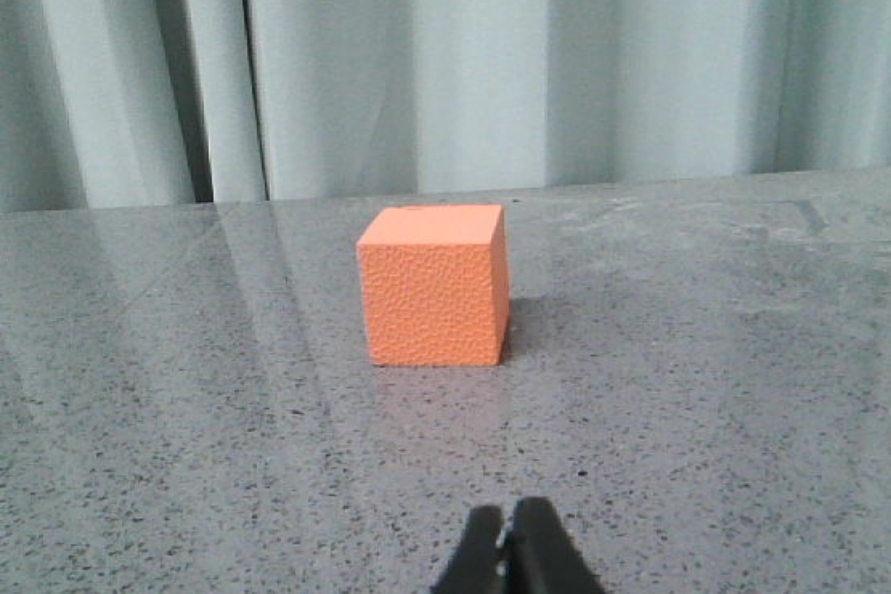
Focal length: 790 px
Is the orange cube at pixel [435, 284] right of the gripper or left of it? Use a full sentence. With the gripper as reference, the orange cube at pixel [435, 284] sits to the left.
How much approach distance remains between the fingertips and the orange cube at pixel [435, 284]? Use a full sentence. Looking down the gripper's axis, the fingertips are behind the orange cube at pixel [435, 284] by 23.8cm.
